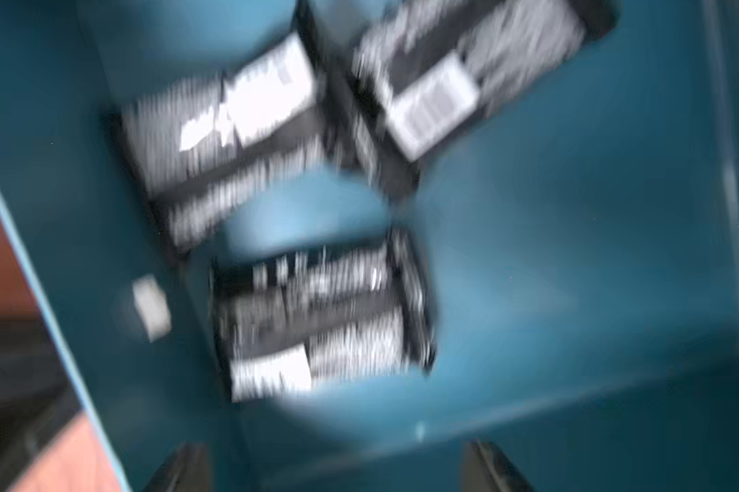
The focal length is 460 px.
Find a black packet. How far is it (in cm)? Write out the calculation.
Location: (326, 313)
Opposite edges: (213, 329), (431, 296)
Size in pixels = sqrt((431 - 213)^2 + (329 - 296)^2) = 220 px
Actual size ≈ 7.5 cm
Distance from the camera = focal length * actual size / size in pixels = 460 * 7.5 / 220 = 15.7 cm
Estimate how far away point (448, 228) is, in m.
0.165
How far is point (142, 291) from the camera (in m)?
0.144
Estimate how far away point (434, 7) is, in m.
0.138
